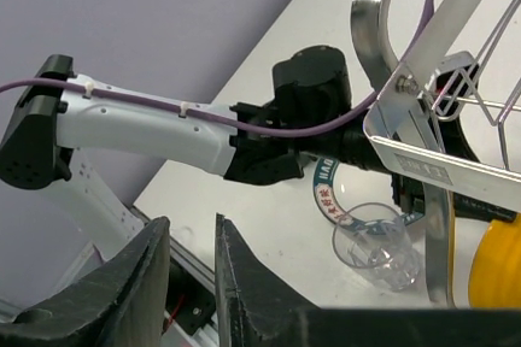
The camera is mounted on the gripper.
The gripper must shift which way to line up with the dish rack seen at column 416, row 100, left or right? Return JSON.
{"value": "right"}

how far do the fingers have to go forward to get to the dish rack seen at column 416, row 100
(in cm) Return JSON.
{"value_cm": 13.0}

